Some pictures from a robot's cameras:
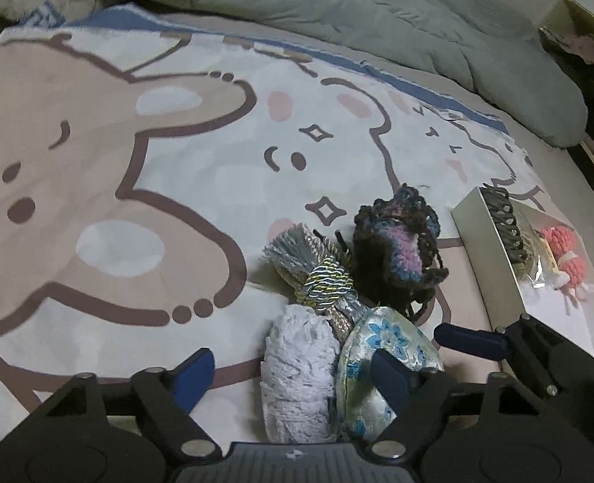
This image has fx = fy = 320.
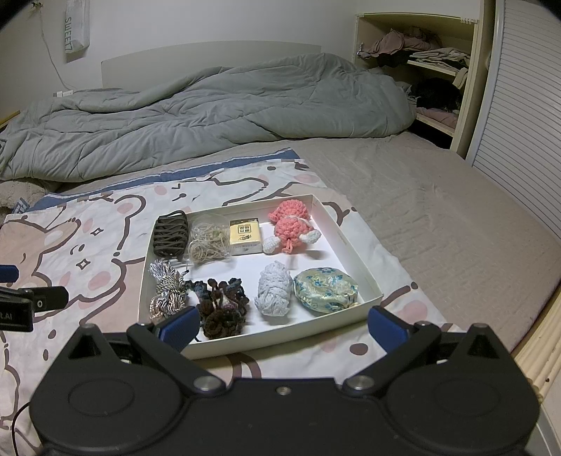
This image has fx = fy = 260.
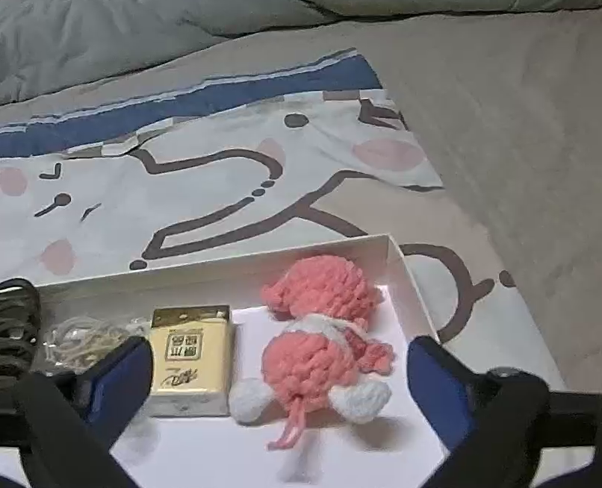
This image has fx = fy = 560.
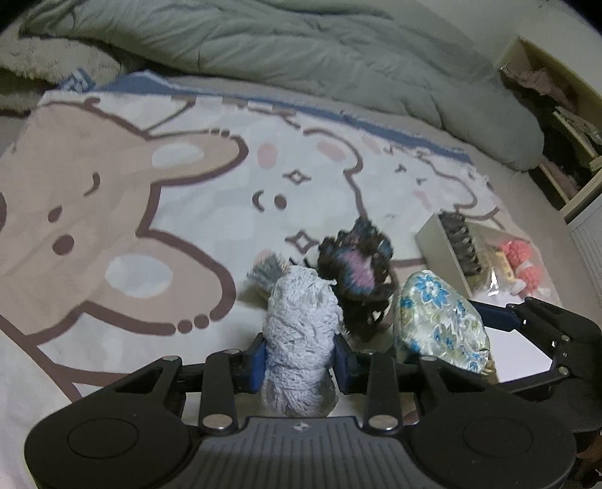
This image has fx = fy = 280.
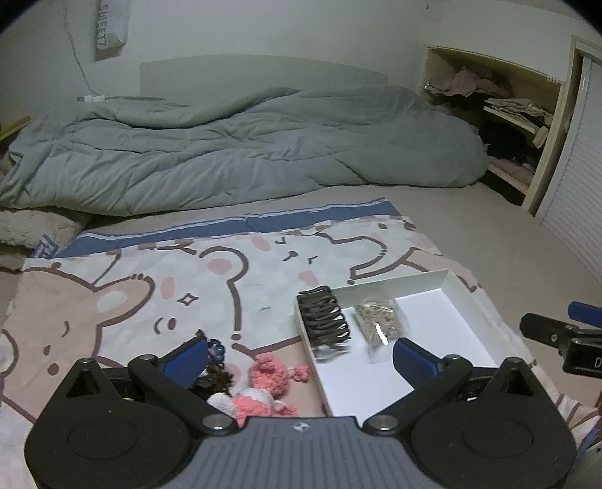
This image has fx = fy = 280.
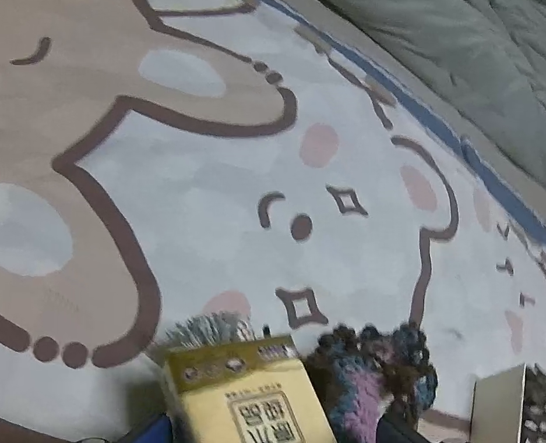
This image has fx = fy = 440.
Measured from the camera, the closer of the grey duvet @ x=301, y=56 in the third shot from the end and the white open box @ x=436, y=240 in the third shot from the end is the white open box.
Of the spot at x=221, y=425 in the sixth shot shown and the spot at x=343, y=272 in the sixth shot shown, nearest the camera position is the spot at x=221, y=425 in the sixth shot shown.
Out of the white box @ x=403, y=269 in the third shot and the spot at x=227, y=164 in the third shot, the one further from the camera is the spot at x=227, y=164 in the third shot.
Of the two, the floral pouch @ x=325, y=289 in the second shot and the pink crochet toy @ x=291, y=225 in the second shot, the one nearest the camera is the floral pouch.
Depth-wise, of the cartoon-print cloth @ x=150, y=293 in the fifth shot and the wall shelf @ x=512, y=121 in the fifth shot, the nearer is the cartoon-print cloth.
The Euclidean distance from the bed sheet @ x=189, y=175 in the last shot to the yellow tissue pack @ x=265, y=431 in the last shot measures 17.1 centimeters.
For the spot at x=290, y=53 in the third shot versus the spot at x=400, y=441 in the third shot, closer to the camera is the spot at x=400, y=441 in the third shot.
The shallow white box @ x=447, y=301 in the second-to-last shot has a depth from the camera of 50.0 centimeters.
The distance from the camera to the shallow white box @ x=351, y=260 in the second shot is 40.2 centimeters.
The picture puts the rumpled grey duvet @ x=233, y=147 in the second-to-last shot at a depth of 77.5 centimeters.
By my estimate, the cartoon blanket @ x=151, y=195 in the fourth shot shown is 25.9 centimeters from the camera.
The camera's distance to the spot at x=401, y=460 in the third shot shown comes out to 31.0 centimeters.
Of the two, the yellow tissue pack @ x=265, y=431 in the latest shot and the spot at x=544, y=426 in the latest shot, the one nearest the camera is the yellow tissue pack @ x=265, y=431 in the latest shot.
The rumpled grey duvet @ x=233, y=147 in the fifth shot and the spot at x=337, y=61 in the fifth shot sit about 75.6 centimeters from each other.
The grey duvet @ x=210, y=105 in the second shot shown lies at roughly 82.4 centimeters from the camera.
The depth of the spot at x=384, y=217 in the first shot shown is 20.6 centimeters.
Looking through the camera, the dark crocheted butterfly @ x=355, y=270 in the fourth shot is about 21.0 centimeters away.
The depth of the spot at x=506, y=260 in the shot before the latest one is 64.7 centimeters.
